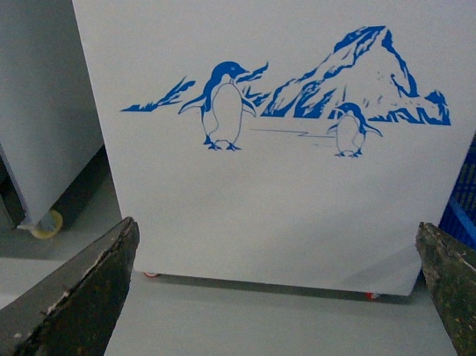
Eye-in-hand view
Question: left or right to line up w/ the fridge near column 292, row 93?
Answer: right

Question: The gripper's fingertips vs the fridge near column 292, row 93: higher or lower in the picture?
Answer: lower

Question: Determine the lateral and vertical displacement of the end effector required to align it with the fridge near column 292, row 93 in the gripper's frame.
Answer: right: 4.8 centimetres, then down: 7.3 centimetres

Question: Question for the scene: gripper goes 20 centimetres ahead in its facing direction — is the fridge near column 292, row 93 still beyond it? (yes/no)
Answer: yes

